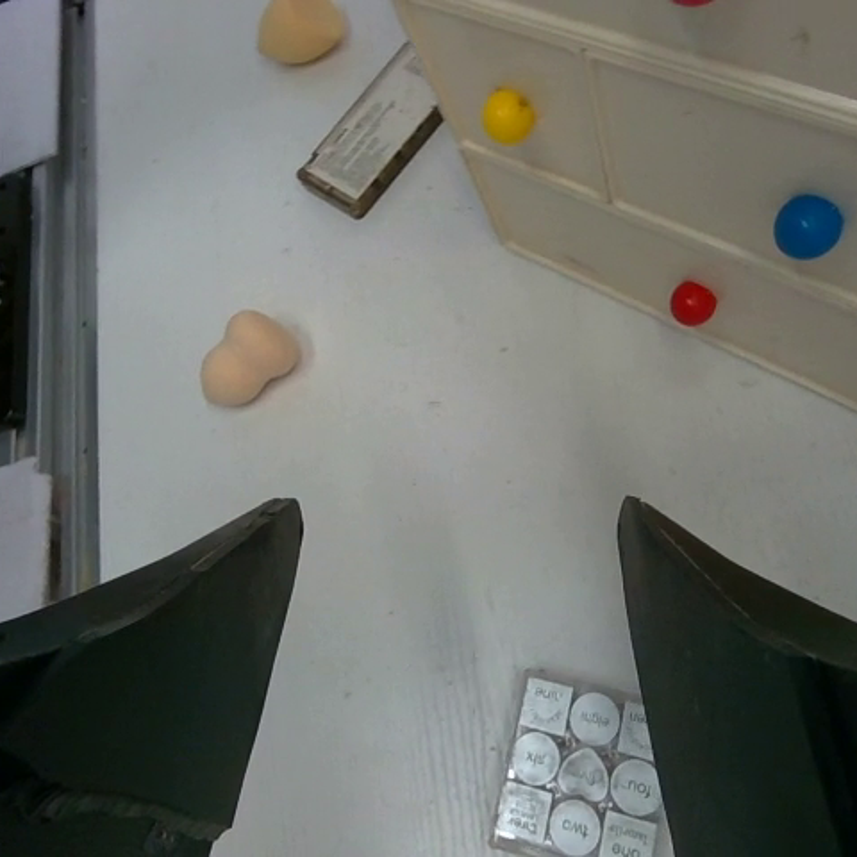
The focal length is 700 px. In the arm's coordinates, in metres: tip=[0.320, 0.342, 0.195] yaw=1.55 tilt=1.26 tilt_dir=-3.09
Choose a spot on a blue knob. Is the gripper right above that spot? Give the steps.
Blue knob: at (807, 227)
Going straight down, the gripper lands at: (566, 614)
Error right in the image ≈ 0.091 m
Error up in the image ≈ 0.091 m
Image right, in the arm's axes = (cos(yaw), sin(yaw)) = (cos(1.55), sin(1.55)) = (0.021, 1.000)
Image up, in the arm's axes = (-sin(yaw), cos(yaw)) = (-1.000, 0.021)
Move = error right · image right + error up · image up = 0.091 · (0.021, 1.000) + 0.091 · (-1.000, 0.021) = (-0.089, 0.093) m
New position = tip + move = (0.320, 0.342) + (-0.089, 0.093) = (0.231, 0.435) m
Length of the move = √((-0.089)² + 0.093²) = 0.129 m
Lined up (within 0.02 m)? 0.129 ≥ 0.02, so no
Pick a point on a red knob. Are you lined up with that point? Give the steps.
Red knob: at (691, 302)
Going straight down, the gripper lands at: (566, 614)
Error right in the image ≈ 0.063 m
Error up in the image ≈ 0.115 m
Image right, in the arm's axes = (cos(yaw), sin(yaw)) = (cos(1.55), sin(1.55)) = (0.021, 1.000)
Image up, in the arm's axes = (-sin(yaw), cos(yaw)) = (-1.000, 0.021)
Move = error right · image right + error up · image up = 0.063 · (0.021, 1.000) + 0.115 · (-1.000, 0.021) = (-0.114, 0.065) m
New position = tip + move = (0.320, 0.342) + (-0.114, 0.065) = (0.206, 0.407) m
Length of the move = √((-0.114)² + 0.065²) = 0.131 m
Lined up (within 0.02 m)? 0.131 ≥ 0.02, so no
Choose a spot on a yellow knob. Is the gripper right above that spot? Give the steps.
Yellow knob: at (507, 113)
Going straight down, the gripper lands at: (566, 614)
Error right in the image ≈ 0.004 m
Error up in the image ≈ 0.151 m
Image right, in the arm's axes = (cos(yaw), sin(yaw)) = (cos(1.55), sin(1.55)) = (0.021, 1.000)
Image up, in the arm's axes = (-sin(yaw), cos(yaw)) = (-1.000, 0.021)
Move = error right · image right + error up · image up = 0.004 · (0.021, 1.000) + 0.151 · (-1.000, 0.021) = (-0.151, 0.007) m
New position = tip + move = (0.320, 0.342) + (-0.151, 0.007) = (0.169, 0.349) m
Length of the move = √((-0.151)² + 0.007²) = 0.151 m
Lined up (within 0.02 m)? 0.151 ≥ 0.02, so no
